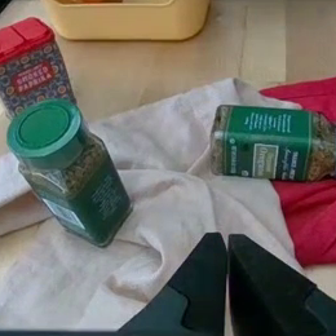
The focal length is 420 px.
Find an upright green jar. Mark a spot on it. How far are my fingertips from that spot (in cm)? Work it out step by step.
Where the fingertips would meet: pixel (214, 252), depth: about 11.0 cm
Upright green jar: pixel (70, 172), depth: about 24.1 cm
Forward = object depth - fingertip depth = 24.1 - 11.0 = 13.1 cm
Right of the fingertips: about -7.1 cm
Down from the fingertips: about -2.3 cm
Distance = sqrt(forward^2 + right^2 + down^2) = sqrt(13.1^2 + (-7.1)^2 + (-2.3)^2) = 15.1 cm
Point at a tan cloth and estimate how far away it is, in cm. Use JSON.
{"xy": [147, 220], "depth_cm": 27.7}
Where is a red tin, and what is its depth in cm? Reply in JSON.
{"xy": [23, 66], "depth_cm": 37.2}
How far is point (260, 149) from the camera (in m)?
0.306
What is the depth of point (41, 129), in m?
0.235
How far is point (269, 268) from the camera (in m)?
0.082
